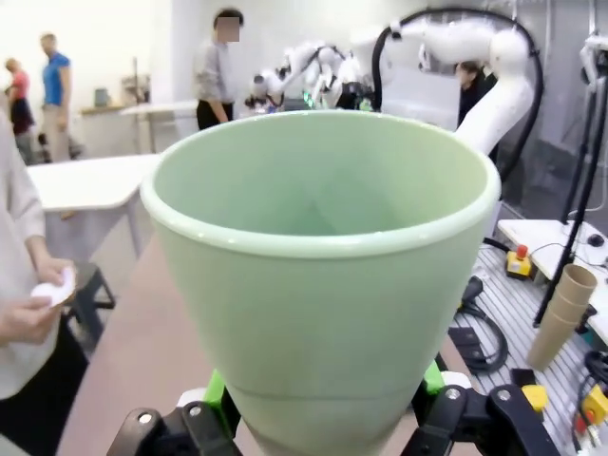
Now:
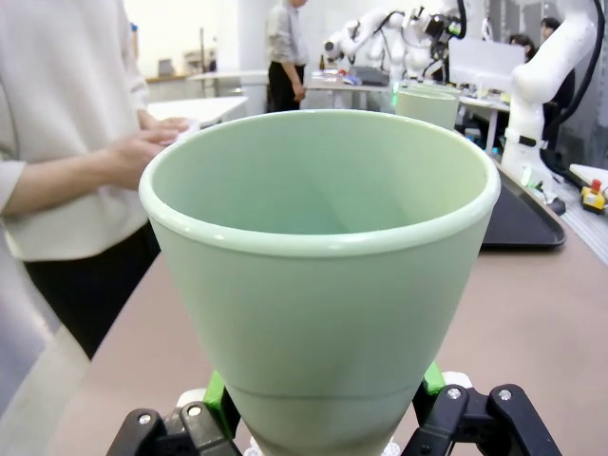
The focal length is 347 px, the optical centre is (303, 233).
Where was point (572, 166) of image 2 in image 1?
[500, 223]
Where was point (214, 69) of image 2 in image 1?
[148, 100]
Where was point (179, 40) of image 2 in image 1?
[113, 68]
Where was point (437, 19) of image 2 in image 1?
[351, 89]
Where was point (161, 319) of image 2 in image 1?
out of view
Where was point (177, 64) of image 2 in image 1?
[113, 92]
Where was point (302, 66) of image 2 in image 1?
[230, 103]
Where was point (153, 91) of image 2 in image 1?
[89, 123]
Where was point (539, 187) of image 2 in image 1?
hidden
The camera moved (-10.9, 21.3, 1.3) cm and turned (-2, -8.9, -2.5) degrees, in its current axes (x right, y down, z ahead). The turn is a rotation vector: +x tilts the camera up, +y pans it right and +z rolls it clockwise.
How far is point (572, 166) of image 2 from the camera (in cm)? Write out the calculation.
In image 1: (500, 223)
Lens distortion: too large to triangulate
Depth ≈ 100.3 cm
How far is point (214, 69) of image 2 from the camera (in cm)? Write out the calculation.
In image 1: (148, 100)
Lens distortion: too large to triangulate
Depth ≈ 388.6 cm
